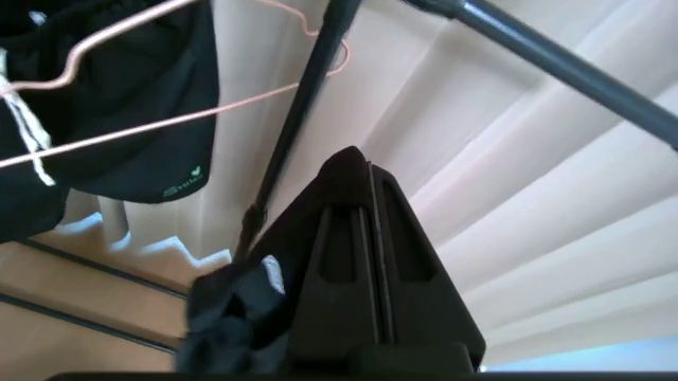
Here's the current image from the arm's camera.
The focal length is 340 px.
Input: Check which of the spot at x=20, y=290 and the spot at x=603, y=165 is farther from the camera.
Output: The spot at x=20, y=290
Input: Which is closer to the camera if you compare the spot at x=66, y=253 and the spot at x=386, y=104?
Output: The spot at x=386, y=104
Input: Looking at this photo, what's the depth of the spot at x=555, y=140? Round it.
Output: 53 cm
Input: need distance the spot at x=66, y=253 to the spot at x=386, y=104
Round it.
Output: 115 cm
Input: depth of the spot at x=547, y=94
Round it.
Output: 49 cm
